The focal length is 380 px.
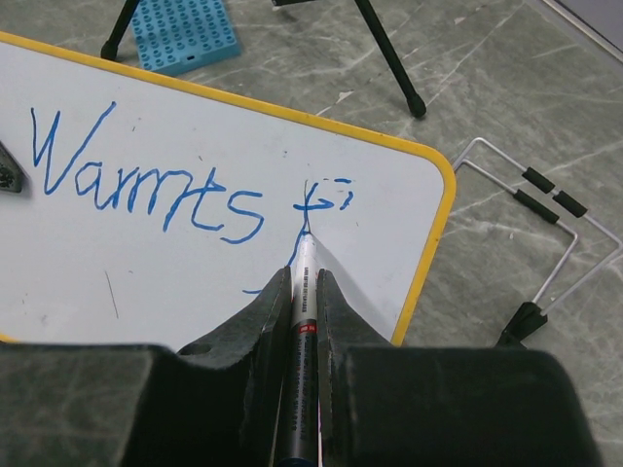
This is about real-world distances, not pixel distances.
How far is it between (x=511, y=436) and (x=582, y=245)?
0.47m

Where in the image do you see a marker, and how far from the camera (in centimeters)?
(304, 293), 13.6 centimeters

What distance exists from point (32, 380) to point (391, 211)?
174mm

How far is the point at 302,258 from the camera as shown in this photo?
0.17 meters

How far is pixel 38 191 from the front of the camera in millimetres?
241

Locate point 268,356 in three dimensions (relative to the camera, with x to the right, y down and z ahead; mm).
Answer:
(-11, 27, 83)

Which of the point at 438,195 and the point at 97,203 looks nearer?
the point at 438,195

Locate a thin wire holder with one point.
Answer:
[536, 205]

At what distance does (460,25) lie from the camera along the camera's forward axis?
0.51m

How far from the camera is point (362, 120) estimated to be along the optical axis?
0.47 meters

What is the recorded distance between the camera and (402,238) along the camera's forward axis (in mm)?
194

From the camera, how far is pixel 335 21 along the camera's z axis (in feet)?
1.71

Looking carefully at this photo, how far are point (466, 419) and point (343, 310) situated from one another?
0.241 feet

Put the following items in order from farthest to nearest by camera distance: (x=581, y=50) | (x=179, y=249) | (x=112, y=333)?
(x=581, y=50)
(x=112, y=333)
(x=179, y=249)

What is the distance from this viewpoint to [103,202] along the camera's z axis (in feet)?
0.77

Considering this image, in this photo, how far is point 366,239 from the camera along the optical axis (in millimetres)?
197

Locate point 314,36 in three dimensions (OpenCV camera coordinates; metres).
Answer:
(-0.005, -0.265, 0.517)

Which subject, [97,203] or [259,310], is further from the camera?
[97,203]

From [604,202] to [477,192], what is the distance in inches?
5.51
